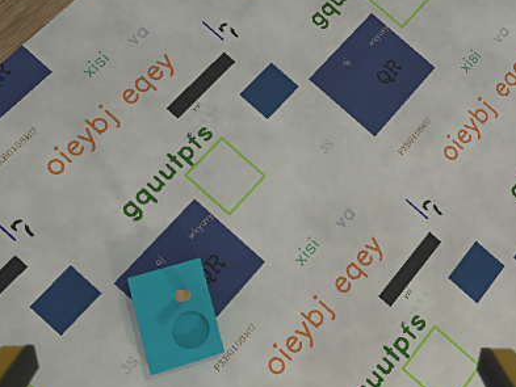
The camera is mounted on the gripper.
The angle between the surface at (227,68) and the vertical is 90 degrees.
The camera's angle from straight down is 12 degrees.
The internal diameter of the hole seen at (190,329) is 1.1 inches.
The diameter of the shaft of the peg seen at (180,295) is 0.3 inches.
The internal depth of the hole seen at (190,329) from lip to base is 0.2 inches.
